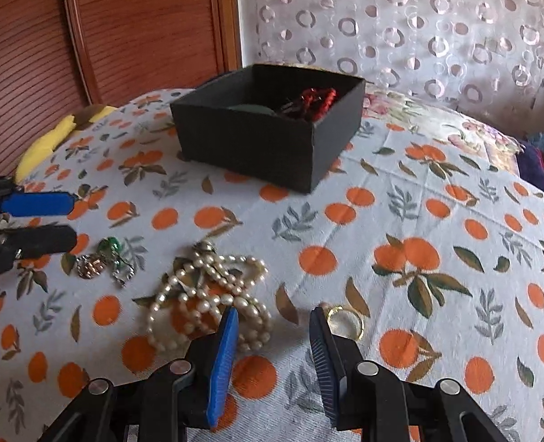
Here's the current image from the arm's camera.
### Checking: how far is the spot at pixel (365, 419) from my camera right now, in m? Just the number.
0.059

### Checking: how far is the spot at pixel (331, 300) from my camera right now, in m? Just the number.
0.137

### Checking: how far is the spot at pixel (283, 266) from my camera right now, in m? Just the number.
0.154

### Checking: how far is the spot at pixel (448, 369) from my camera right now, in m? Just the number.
0.103

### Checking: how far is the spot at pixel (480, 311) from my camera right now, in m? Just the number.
0.122

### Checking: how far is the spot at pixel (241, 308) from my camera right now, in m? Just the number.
0.134

